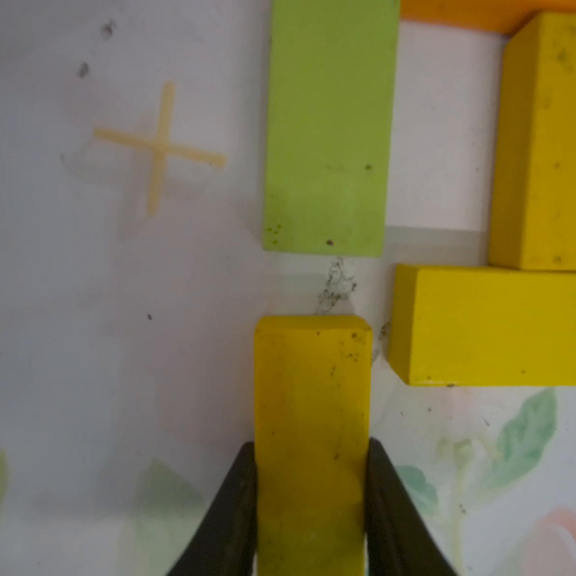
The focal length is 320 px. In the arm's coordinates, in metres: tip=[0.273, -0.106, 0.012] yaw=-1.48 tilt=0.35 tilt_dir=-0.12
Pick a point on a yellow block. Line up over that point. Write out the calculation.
Yellow block: at (313, 399)
Where the gripper would land: (314, 461)
Gap right in the image ~ -0.002 m
Gap up in the image ~ 0.025 m
Image right, in the arm's axes = (cos(yaw), sin(yaw)) = (cos(-1.48), sin(-1.48)) = (0.091, -0.996)
Image up, in the arm's axes = (-sin(yaw), cos(yaw)) = (0.996, 0.091)
Move = gap right * image right + gap up * image up = -0.002 * (0.091, -0.996) + 0.025 * (0.996, 0.091) = (0.025, 0.004) m
Target = tip + move = (0.273, -0.106) + (0.025, 0.004) = (0.298, -0.102) m
Distance to move = sqrt(0.025**2 + 0.004**2) = 0.025 m
Lined up already (within 0.02 m)? 0.025 >= 0.02, so no
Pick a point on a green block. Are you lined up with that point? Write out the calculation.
Green block: at (327, 126)
Where the gripper would land: (314, 461)
Gap right in the image ~ 0.003 m
Gap up in the image ~ 0.086 m
Image right, in the arm's axes = (cos(yaw), sin(yaw)) = (cos(-1.48), sin(-1.48)) = (0.091, -0.996)
Image up, in the arm's axes = (-sin(yaw), cos(yaw)) = (0.996, 0.091)
Move = gap right * image right + gap up * image up = 0.003 * (0.091, -0.996) + 0.086 * (0.996, 0.091) = (0.086, 0.005) m
Target = tip + move = (0.273, -0.106) + (0.086, 0.005) = (0.359, -0.101) m
Distance to move = sqrt(0.086**2 + 0.005**2) = 0.086 m
Lined up (within 0.02 m)? 0.086 >= 0.02, so no
